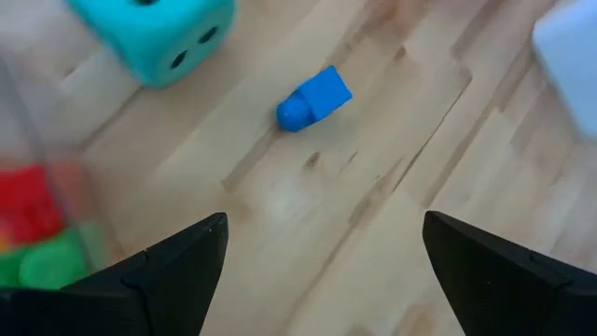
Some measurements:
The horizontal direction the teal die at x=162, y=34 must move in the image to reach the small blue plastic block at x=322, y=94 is right.
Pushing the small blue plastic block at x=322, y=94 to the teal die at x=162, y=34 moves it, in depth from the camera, closer
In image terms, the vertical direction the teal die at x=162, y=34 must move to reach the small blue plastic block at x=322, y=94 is down.
